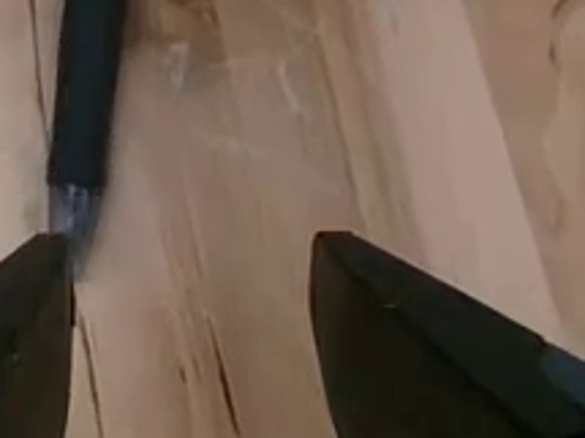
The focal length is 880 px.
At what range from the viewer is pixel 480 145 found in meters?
0.161

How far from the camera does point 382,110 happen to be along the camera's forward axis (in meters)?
0.160

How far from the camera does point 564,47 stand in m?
0.166

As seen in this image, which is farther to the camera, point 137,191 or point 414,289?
point 137,191

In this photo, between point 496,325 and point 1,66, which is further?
point 1,66

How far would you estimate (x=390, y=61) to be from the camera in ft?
0.530

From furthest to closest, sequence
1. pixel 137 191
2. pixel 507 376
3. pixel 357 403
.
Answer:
pixel 137 191
pixel 357 403
pixel 507 376

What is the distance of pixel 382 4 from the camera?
16.3cm

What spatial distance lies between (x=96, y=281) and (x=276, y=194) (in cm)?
3.4

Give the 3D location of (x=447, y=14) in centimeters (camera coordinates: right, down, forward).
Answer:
(2.7, -3.7, 16.4)

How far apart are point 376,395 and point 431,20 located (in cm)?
9.1

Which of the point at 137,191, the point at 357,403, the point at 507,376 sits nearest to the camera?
the point at 507,376

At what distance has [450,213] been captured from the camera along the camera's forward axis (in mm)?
159

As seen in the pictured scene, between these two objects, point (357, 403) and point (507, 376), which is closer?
point (507, 376)

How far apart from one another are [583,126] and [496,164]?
1.7cm

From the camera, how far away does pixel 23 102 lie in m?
0.152

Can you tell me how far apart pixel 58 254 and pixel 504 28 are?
0.100 meters

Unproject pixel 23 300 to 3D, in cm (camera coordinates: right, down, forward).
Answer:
(-2.6, 0.8, 8.2)

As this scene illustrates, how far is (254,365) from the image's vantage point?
15.1 cm

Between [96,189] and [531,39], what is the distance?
0.268ft

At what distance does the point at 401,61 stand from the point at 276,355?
0.056 m

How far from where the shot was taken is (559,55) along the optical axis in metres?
0.165

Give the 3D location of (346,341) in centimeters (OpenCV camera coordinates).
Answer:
(0.5, 1.3, 9.7)
